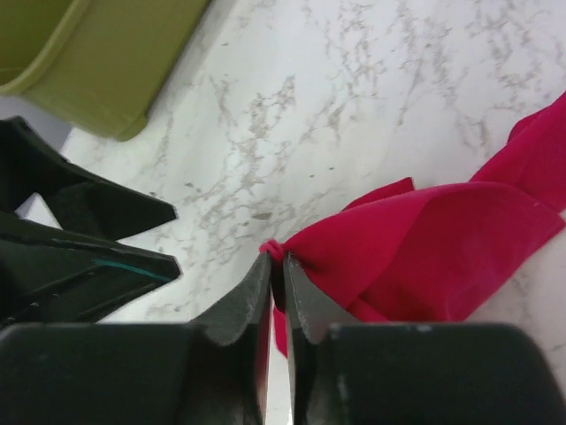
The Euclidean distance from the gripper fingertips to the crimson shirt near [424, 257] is 15.5 cm.
